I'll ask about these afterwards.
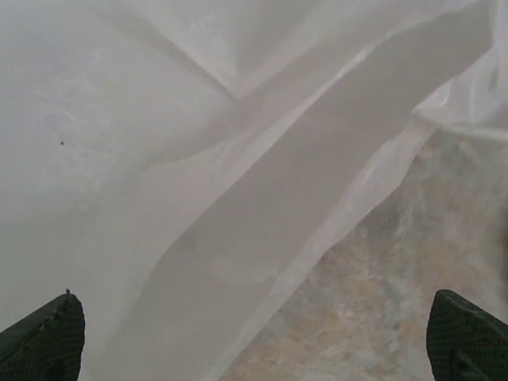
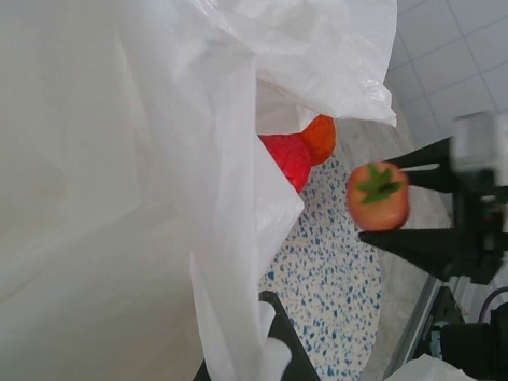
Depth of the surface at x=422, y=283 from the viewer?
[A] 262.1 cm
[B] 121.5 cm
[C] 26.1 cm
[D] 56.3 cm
D
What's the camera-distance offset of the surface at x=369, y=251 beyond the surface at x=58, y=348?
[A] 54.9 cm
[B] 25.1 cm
B
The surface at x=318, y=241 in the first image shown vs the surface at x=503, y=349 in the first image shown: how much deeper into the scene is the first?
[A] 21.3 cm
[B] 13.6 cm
A
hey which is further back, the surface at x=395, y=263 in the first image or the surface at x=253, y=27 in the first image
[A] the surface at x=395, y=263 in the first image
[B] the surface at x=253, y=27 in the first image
B
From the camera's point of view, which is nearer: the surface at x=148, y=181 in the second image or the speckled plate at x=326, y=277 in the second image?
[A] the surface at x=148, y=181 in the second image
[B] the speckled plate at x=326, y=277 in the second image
A
